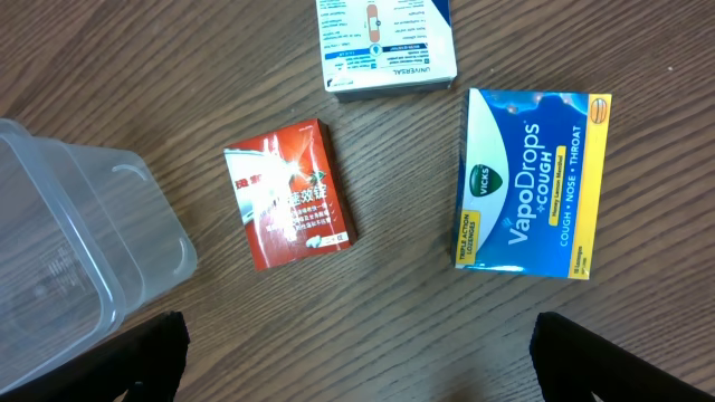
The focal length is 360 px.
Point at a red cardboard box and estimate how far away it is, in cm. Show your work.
Pixel: (296, 218)
Opposite edges: (273, 132), (307, 256)
Size in pixels = sqrt((307 - 273)^2 + (256 - 132)^2) = 129 px
Real size ≈ 8.5 cm
Distance from the camera = focal length * real size / size in pixels = 360 * 8.5 / 129 = 23.7 cm
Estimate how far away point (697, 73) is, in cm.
22.3
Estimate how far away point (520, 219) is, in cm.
21.9
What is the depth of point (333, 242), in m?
0.236
